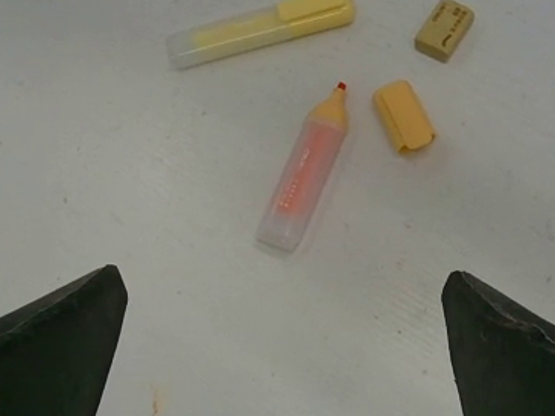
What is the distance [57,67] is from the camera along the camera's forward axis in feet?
1.325

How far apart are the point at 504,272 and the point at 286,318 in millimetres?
117

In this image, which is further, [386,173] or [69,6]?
[69,6]

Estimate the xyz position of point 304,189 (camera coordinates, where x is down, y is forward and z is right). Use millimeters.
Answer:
(-10, 329, 15)

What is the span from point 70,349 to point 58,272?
253 mm

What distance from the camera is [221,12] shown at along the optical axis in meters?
0.391

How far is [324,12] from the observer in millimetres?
359

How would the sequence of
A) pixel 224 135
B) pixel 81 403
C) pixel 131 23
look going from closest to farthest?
pixel 81 403
pixel 224 135
pixel 131 23

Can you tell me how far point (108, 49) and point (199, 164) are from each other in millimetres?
110

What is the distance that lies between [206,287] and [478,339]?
231mm

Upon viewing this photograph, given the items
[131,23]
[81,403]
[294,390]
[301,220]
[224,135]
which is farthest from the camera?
[131,23]

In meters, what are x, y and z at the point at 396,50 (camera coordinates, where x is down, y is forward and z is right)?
(-0.095, 0.357, 0.072)

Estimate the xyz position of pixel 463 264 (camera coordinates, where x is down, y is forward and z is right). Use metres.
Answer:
(0.030, 0.310, 0.098)

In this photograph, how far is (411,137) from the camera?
32.1cm

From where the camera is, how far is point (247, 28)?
36.9 cm

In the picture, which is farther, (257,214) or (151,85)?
(151,85)

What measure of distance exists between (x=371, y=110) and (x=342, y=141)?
0.027 m

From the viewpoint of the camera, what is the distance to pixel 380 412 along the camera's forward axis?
0.296 m

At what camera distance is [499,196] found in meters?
0.317

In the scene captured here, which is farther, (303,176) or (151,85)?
(151,85)

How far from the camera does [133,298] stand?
0.342 metres

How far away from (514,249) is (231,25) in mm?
214

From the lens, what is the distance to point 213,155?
36.0 centimetres
